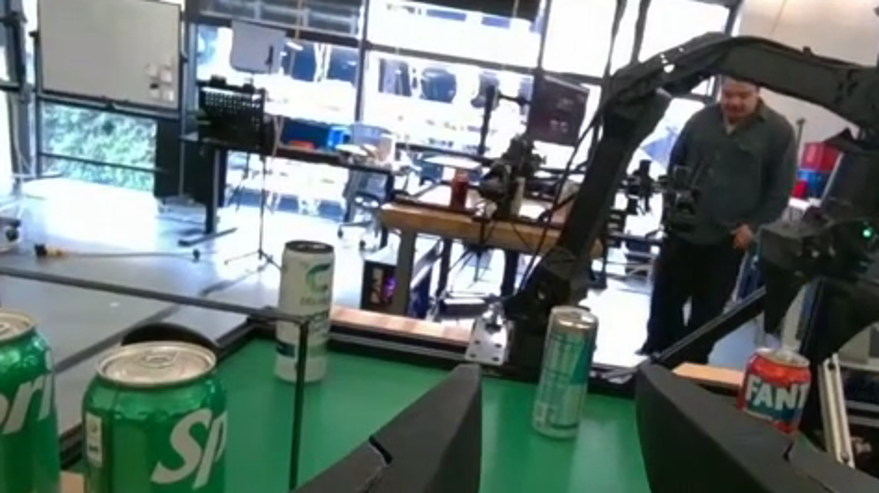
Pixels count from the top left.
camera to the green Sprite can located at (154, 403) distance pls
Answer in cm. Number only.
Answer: 28.5
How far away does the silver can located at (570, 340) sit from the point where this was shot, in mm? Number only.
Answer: 642
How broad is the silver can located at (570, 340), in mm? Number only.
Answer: 50
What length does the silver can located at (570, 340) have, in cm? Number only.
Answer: 14.1
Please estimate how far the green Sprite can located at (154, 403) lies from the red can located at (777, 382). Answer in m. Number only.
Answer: 0.602
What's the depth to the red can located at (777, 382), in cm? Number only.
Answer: 66.1
